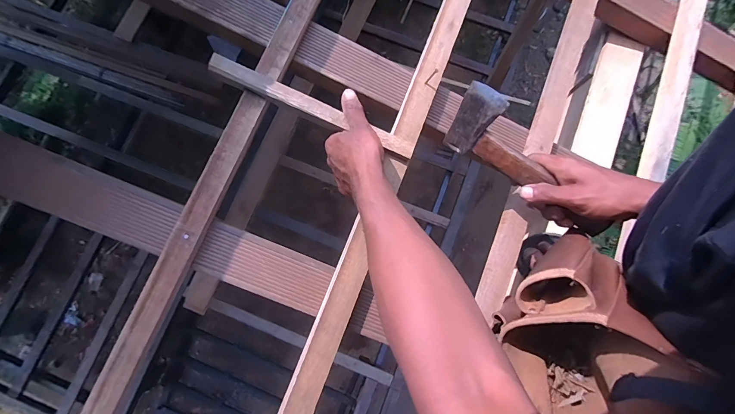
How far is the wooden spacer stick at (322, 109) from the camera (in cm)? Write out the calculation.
Opposite edges: (208, 62), (412, 151)
Real size ≈ 29.5 cm
Size in the image = √((412 − 208)² + (151 − 62)²) = 223 px
Focal length ≈ 350 px
Distance from the camera = focal length × real size / size in the image = 350 × 29.5 / 223 = 46.3 cm
